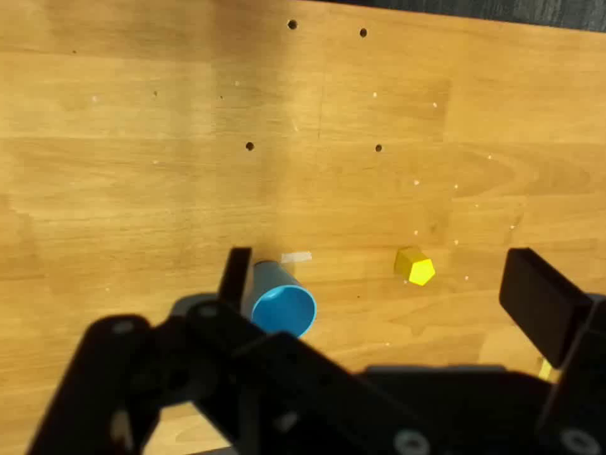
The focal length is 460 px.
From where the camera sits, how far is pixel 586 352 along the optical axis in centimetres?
9.2

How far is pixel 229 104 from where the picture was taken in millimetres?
499

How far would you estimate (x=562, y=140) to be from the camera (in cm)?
65.9

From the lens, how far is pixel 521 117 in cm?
62.2

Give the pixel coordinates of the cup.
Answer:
[285, 308]

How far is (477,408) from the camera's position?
85 mm

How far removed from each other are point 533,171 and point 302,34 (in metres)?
0.392

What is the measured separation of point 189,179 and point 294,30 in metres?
0.195

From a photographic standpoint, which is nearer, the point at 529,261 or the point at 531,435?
the point at 531,435

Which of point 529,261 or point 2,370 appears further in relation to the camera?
point 2,370

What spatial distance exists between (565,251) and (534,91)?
28.3cm

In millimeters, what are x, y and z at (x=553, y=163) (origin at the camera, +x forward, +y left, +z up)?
(671, -361, 91)

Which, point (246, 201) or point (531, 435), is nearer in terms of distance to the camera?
point (531, 435)

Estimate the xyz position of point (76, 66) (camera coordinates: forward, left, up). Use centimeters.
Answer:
(44.2, 21.7, 15.5)

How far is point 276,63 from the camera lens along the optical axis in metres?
0.497

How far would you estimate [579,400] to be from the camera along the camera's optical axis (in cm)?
7.6

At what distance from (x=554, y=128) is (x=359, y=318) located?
14.94 inches

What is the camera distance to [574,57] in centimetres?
61.0
